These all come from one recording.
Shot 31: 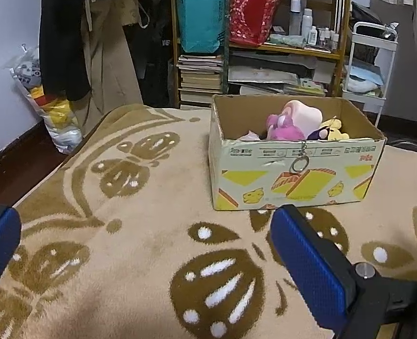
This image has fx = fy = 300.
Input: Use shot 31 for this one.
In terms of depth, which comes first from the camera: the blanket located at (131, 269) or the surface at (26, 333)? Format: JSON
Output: {"estimate": "surface at (26, 333)"}
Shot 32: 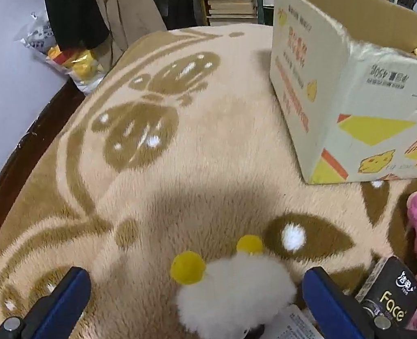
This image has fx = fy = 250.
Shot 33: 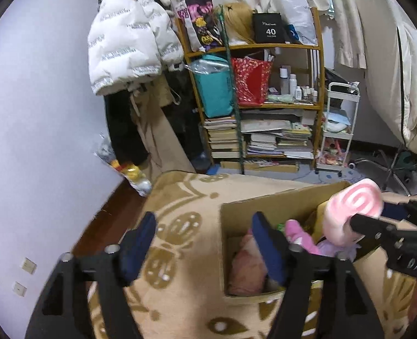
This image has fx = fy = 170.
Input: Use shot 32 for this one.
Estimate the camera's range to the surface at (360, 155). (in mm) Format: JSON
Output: {"estimate_mm": 143}
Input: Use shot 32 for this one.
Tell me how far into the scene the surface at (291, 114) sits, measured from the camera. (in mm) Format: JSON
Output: {"estimate_mm": 189}
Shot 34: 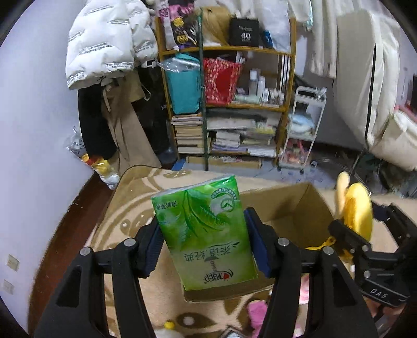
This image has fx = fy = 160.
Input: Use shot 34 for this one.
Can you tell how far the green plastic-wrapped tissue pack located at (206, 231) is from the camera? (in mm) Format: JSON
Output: {"estimate_mm": 86}
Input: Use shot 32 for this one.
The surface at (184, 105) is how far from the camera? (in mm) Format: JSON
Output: {"estimate_mm": 242}
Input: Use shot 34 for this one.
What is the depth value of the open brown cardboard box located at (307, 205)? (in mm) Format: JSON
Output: {"estimate_mm": 264}
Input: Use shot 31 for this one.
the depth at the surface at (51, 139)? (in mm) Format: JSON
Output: {"estimate_mm": 1290}
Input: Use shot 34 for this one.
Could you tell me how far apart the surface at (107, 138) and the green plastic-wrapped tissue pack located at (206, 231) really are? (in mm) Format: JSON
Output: {"estimate_mm": 911}
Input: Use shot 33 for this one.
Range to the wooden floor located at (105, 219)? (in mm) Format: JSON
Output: {"estimate_mm": 987}
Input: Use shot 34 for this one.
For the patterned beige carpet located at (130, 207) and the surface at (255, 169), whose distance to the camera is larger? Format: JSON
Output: {"estimate": "surface at (255, 169)"}
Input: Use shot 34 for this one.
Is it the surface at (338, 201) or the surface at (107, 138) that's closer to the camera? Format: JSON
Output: {"estimate": "surface at (338, 201)"}
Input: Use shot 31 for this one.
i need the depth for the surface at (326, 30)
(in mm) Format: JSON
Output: {"estimate_mm": 1075}
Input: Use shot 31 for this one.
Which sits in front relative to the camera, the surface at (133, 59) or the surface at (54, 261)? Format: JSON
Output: {"estimate": "surface at (54, 261)"}
